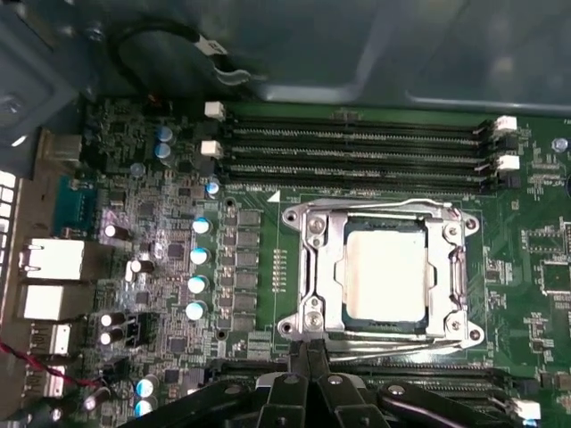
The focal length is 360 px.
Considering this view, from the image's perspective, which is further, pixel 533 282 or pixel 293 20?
pixel 533 282

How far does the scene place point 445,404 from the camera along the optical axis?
0.327 feet

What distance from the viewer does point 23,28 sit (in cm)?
11.0

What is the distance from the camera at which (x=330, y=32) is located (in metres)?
0.142

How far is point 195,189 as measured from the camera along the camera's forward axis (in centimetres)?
18.3

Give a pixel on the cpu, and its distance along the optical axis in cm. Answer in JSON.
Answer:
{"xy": [385, 272], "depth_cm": 17.3}

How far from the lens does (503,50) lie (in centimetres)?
14.5

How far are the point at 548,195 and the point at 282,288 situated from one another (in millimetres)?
151

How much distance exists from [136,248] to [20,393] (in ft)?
0.254

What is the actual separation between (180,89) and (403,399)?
0.171 m

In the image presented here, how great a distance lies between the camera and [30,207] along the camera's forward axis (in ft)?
0.502

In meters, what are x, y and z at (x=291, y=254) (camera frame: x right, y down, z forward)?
(0.004, 0.019, 0.181)

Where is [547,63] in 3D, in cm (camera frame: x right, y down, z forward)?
(11.5, -6.7, 15.2)

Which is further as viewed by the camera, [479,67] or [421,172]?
[421,172]

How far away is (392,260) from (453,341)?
0.166 ft

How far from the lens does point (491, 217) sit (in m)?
0.186

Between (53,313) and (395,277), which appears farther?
(395,277)

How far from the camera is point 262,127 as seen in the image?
0.188m
